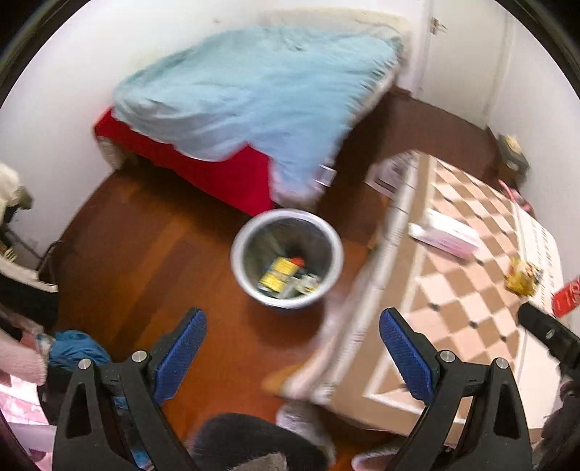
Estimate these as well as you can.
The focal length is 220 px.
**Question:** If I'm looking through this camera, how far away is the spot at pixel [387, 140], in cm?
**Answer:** The camera is 124.8 cm from the spot at pixel [387, 140].

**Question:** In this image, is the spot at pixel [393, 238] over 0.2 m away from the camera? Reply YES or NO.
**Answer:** YES

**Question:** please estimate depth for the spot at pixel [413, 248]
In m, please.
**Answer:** Close to 0.316 m.

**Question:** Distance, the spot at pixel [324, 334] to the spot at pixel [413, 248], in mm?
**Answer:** I get 461 mm.

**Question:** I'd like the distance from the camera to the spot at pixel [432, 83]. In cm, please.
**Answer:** It's about 148.8 cm away.

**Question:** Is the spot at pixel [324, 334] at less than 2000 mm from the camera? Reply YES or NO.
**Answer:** YES

